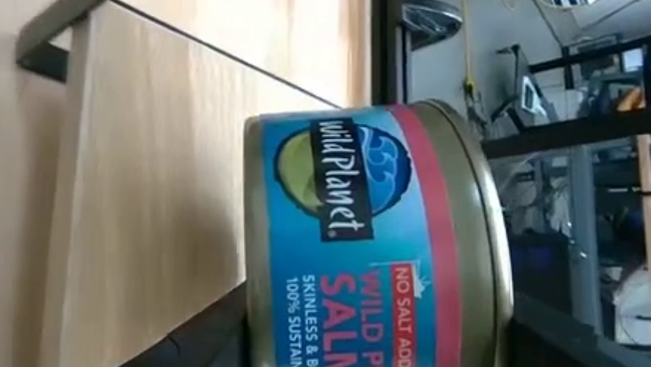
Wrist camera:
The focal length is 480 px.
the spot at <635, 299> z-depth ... 277 cm
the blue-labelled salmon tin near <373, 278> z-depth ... 8 cm
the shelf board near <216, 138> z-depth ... 16 cm
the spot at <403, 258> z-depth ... 8 cm
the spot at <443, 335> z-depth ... 8 cm
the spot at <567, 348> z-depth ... 7 cm
